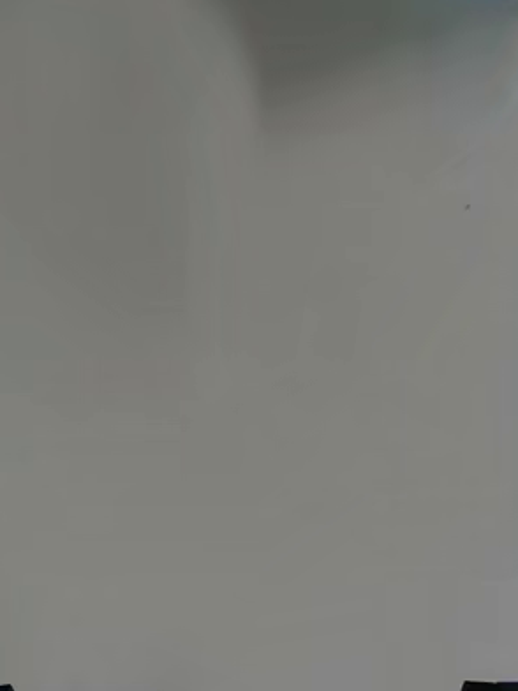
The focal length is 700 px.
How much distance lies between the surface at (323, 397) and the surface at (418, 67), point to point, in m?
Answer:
0.116 m.
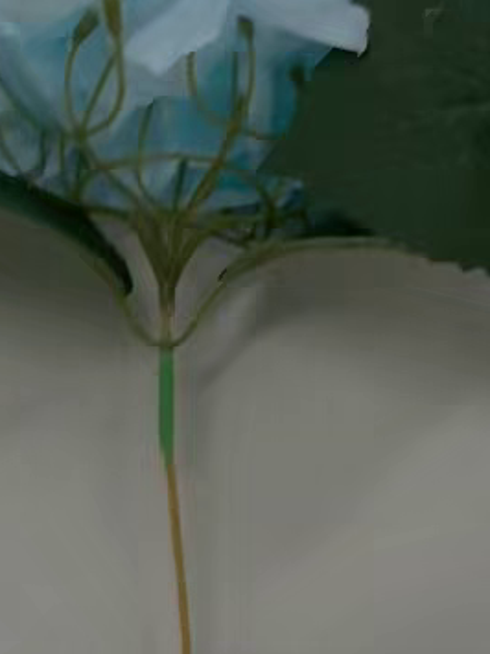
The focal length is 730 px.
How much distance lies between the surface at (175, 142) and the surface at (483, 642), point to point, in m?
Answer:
0.190 m.
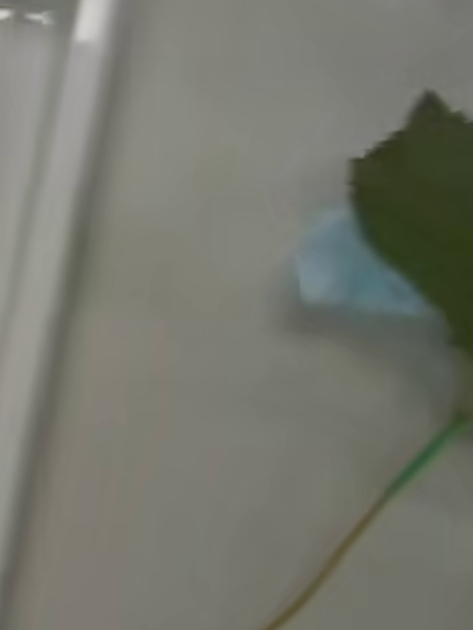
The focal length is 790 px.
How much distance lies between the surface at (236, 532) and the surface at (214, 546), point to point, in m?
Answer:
0.012 m.
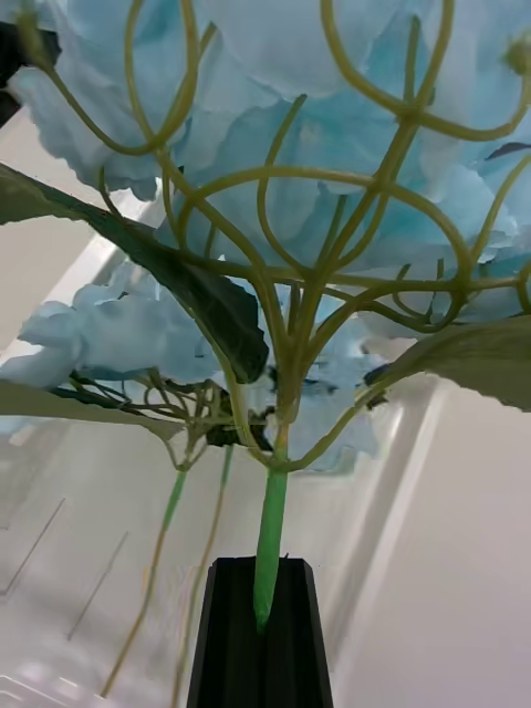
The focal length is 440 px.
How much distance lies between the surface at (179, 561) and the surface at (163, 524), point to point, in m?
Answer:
0.029 m.
